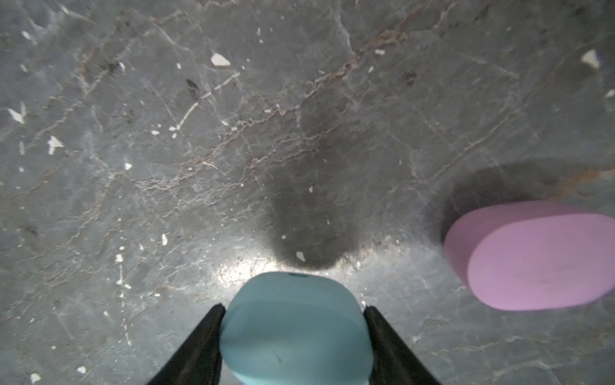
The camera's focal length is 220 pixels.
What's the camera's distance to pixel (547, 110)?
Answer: 9.6 cm
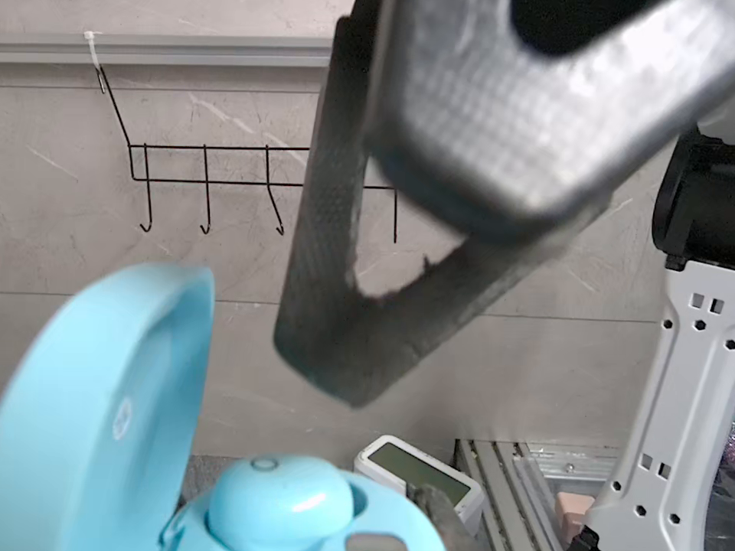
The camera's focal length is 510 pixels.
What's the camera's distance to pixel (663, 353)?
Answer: 37.1 cm
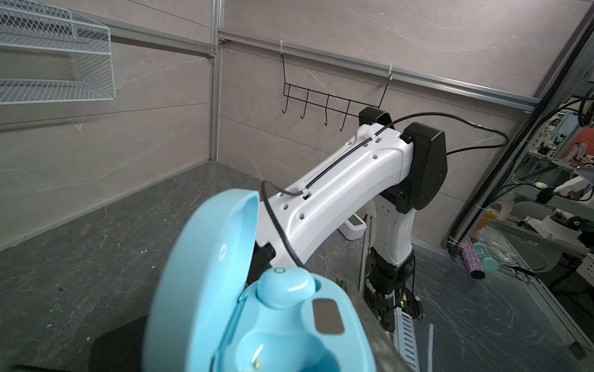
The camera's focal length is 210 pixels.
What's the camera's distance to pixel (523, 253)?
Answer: 83.0 cm
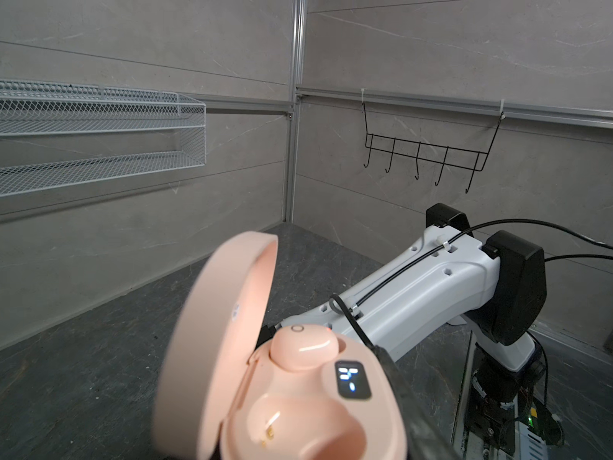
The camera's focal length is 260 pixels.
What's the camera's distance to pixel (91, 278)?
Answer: 61.1 cm
